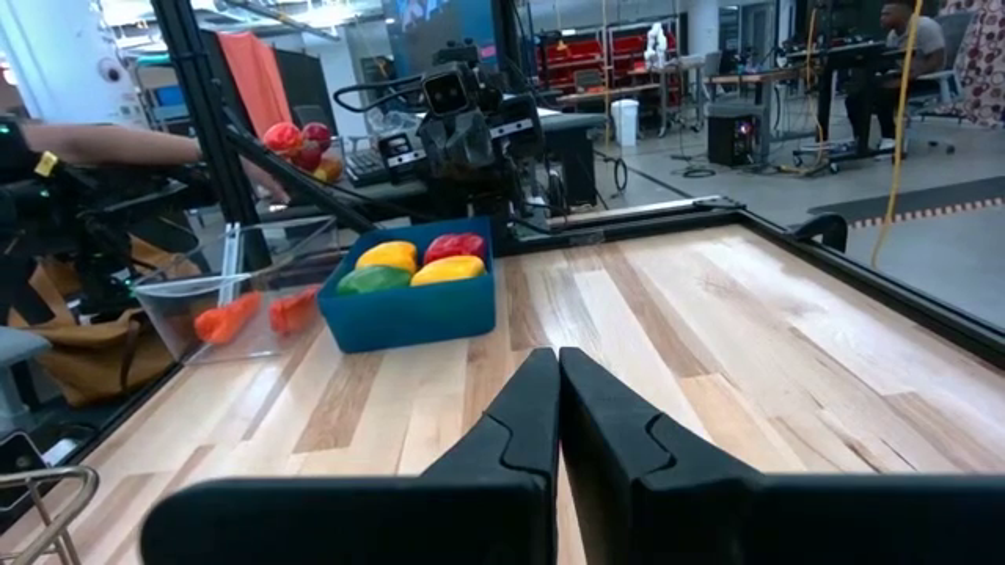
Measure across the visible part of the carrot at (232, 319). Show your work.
True size ≈ 6.7 cm
Endpoints: (197, 335), (257, 309)
Size in the image = sqrt((257 - 197)^2 + (335 - 309)^2) = 65 px
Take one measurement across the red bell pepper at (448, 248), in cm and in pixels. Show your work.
True size ≈ 7.1 cm
Endpoints: (426, 250), (484, 245)
Size in the image = sqrt((484 - 426)^2 + (250 - 245)^2) = 58 px
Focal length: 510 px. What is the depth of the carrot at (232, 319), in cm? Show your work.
Distance from the camera = focal length * true size / size in the image = 510 * 6.7 / 65 = 52.6 cm
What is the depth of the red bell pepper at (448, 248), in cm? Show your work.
Distance from the camera = focal length * true size / size in the image = 510 * 7.1 / 58 = 62.4 cm
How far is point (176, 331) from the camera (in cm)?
53.8
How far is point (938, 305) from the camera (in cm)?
44.5
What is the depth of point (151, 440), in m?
0.435
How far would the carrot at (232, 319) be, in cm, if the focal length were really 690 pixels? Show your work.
Distance from the camera = focal length * true size / size in the image = 690 * 6.7 / 65 = 71.1 cm
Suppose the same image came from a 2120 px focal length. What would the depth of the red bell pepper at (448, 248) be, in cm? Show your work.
Distance from the camera = focal length * true size / size in the image = 2120 * 7.1 / 58 = 259.5 cm
